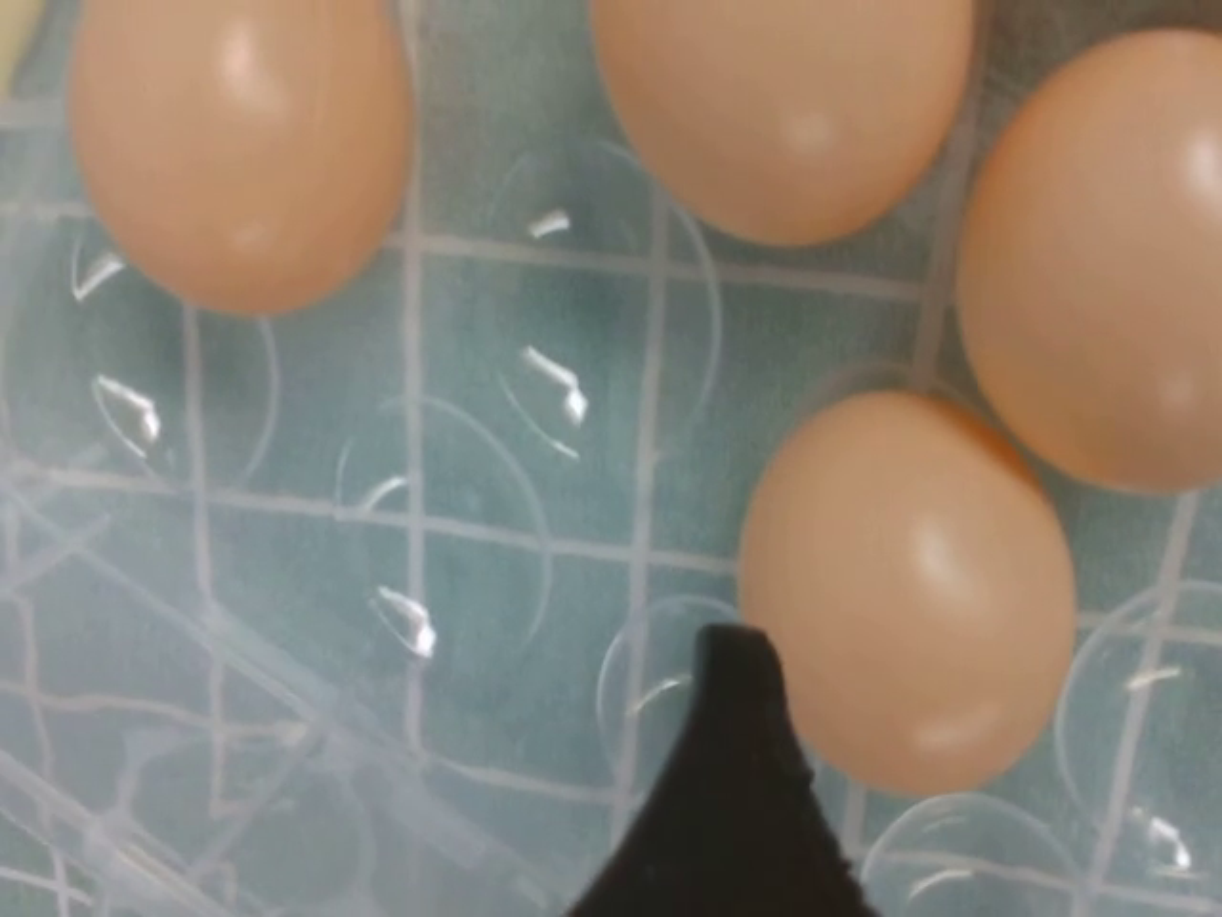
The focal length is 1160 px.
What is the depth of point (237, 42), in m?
0.139
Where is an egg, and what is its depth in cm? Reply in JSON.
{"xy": [243, 125], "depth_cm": 14.0}
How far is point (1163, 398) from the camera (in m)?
0.127
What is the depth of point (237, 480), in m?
0.207
